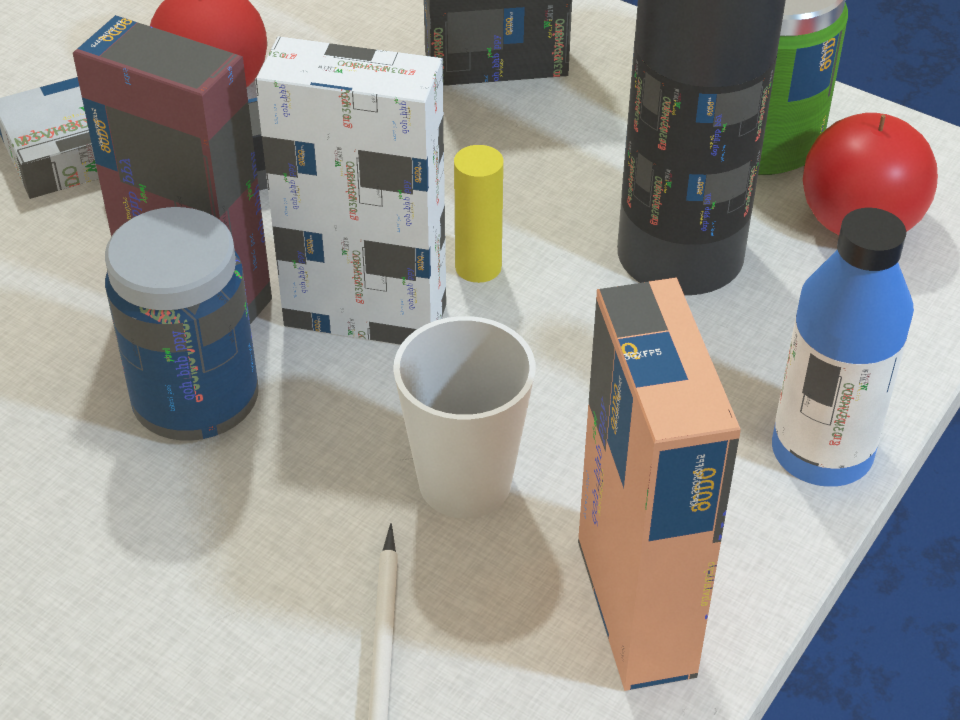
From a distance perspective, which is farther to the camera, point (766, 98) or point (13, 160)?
point (13, 160)

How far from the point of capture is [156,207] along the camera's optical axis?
2.954 ft

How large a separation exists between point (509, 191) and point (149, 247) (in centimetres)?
27.8

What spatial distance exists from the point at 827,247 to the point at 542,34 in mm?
238

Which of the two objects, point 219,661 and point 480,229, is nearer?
point 219,661

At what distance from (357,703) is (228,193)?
0.908ft

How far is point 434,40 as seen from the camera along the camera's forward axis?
1.083 m

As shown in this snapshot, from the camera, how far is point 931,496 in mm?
2019

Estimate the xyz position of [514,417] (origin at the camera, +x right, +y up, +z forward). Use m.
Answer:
(0.017, -0.028, 0.805)

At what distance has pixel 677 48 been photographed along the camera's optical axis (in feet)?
2.802

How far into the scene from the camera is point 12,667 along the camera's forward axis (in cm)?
79.7

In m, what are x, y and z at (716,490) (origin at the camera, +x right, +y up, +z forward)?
(0.097, -0.054, 0.690)

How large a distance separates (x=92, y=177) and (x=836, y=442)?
0.488 meters

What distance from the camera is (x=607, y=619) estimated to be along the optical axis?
803 millimetres

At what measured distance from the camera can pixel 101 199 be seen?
103.1 centimetres

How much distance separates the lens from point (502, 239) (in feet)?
3.302

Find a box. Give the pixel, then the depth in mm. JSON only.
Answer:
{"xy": [174, 135], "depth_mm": 853}

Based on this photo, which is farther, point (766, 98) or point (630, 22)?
point (630, 22)
